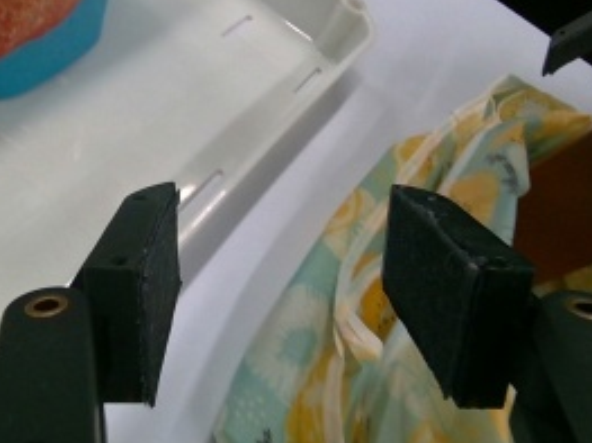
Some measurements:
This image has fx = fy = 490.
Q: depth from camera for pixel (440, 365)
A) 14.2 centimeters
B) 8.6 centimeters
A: B
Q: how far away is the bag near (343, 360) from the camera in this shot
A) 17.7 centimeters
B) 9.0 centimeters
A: A
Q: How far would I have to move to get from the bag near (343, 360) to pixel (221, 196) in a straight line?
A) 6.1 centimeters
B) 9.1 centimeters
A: B
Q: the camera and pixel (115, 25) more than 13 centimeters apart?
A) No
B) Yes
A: B
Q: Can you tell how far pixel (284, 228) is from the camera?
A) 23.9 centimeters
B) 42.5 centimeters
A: A
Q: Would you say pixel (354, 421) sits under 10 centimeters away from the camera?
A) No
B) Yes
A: A
